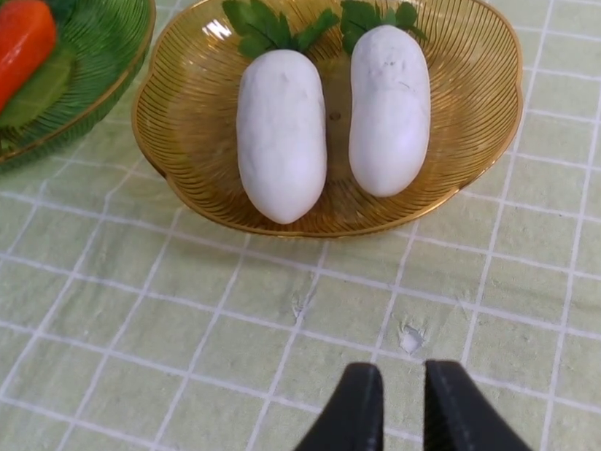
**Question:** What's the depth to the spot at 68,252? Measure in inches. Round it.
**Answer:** 17 inches

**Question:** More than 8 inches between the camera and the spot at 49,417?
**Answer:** yes

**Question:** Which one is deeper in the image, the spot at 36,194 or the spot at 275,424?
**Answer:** the spot at 36,194

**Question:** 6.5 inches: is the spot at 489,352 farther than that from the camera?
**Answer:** yes

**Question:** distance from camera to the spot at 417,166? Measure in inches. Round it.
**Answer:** 15 inches

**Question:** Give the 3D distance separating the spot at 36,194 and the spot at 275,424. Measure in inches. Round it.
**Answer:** 9 inches

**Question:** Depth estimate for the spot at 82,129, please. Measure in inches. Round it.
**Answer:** 18 inches

